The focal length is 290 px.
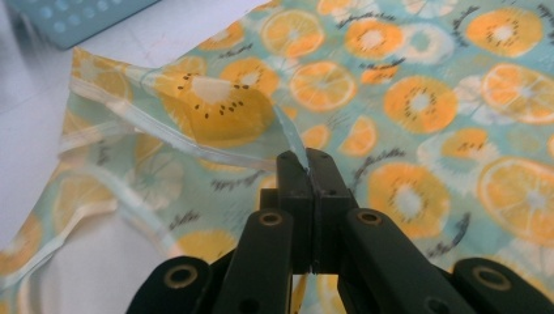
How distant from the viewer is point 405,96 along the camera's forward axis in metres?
0.202

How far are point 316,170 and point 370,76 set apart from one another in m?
0.149

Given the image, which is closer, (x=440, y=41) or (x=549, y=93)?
(x=549, y=93)

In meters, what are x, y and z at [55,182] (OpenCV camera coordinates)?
(-0.157, 0.018, 0.200)

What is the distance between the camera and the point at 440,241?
154mm

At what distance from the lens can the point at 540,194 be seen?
156 millimetres

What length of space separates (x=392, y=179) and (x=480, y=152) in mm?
57

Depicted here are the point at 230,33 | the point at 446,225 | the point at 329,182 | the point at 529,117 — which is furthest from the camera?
the point at 230,33

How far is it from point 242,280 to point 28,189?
24.1cm

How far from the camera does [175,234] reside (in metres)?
0.167

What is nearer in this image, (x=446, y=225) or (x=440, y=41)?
(x=446, y=225)

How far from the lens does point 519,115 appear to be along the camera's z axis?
0.183m

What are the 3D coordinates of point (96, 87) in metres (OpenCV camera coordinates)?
(-0.112, -0.043, 0.175)

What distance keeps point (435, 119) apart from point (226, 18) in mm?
207

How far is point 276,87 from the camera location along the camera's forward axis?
0.222m

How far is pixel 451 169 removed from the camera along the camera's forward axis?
172 millimetres

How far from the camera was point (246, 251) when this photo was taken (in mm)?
61
